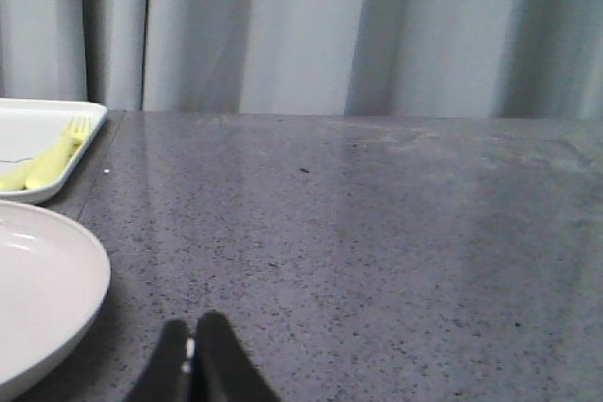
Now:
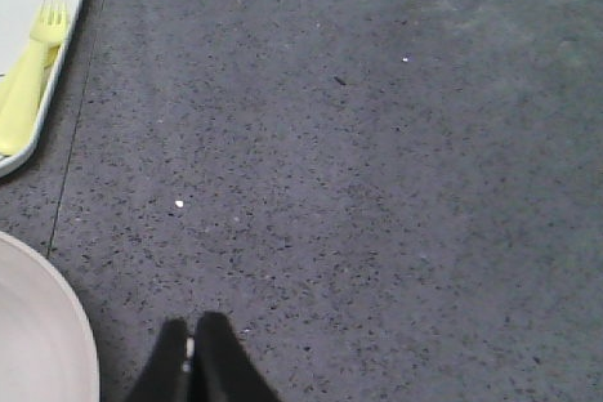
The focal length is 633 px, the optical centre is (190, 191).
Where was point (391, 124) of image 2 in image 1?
[344, 191]
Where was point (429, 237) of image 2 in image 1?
[374, 245]
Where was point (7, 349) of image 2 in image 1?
[32, 285]
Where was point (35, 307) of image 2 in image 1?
[58, 257]
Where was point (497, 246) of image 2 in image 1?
[429, 251]
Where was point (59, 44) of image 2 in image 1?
[81, 143]
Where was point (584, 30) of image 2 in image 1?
[498, 153]
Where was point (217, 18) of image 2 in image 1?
[207, 139]
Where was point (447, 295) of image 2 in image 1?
[388, 272]
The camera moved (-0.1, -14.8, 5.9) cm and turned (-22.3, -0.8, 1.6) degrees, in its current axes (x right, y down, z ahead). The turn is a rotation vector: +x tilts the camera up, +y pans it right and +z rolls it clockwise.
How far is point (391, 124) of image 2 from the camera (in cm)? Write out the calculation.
Match in image 1: (344, 191)
Lens distortion: small
Without the rotation = (344, 191) rotated by (22.3, 0.8, -1.6) degrees = (363, -74)
Shift in y = -74 - 124 = -198 px
Pixels from centre = -74 - 191 = -265 px
Depth = (focal length * move down - pixels from centre * move ahead) / shift = (633 * (-14.8) - (-265) * 5.9) / (-198) = (-9368.4 - (-1563.5)) / (-198) = -7804.9 / (-198) = 39.4 cm
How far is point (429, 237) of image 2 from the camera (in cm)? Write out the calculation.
Match in image 1: (374, 245)
Lens distortion: small
Without the rotation = (374, 245) rotated by (22.3, 0.8, -1.6) degrees = (390, -14)
Shift in y = -14 - 237 = -251 px
Pixels from centre = -14 - 191 = -205 px
Depth = (focal length * move down - pixels from centre * move ahead) / shift = (633 * (-14.8) - (-205) * 5.9) / (-251) = (-9368.4 - (-1209.5)) / (-251) = -8158.9 / (-251) = 32.5 cm
